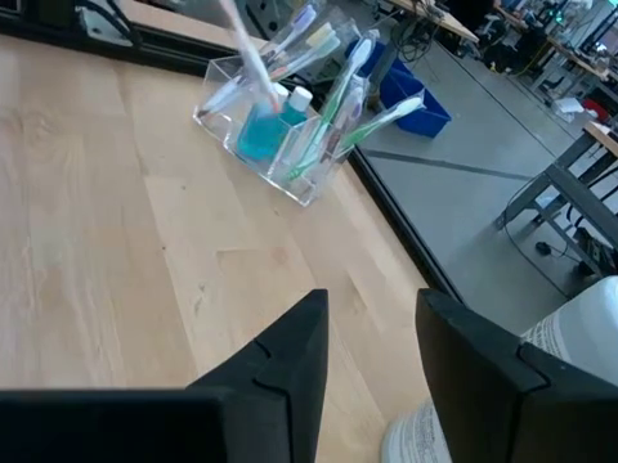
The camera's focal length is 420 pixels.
Tell me how the hand must move, in its own frame, to be at the toothbrush @ (408, 104). -> right by 7.5 cm, up by 2.7 cm, forward by 40.2 cm
